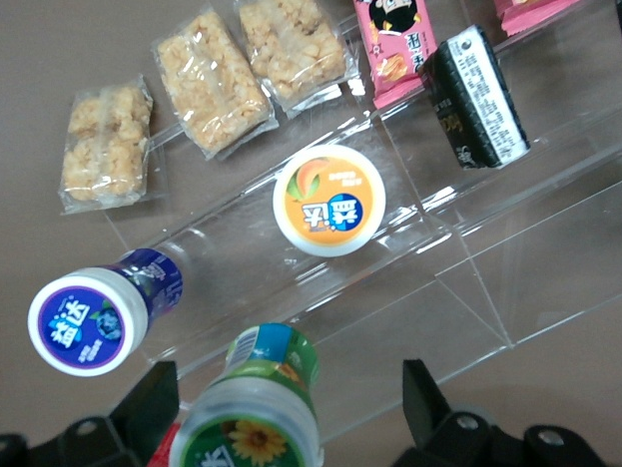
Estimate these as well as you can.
1. How far is the surface at (x=63, y=456) from me, looking through this camera? In mm, please.
89 millimeters
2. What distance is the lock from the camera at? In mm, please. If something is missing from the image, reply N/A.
N/A
3. Report the point-to-point distance between the surface at (x=513, y=200) and the surface at (x=406, y=37). In mm, please.
179 millimeters
4. Locate the green gum and estimate the distance from the camera (mm). If something is missing from the image, reply N/A.
(x=256, y=416), 135 millimeters
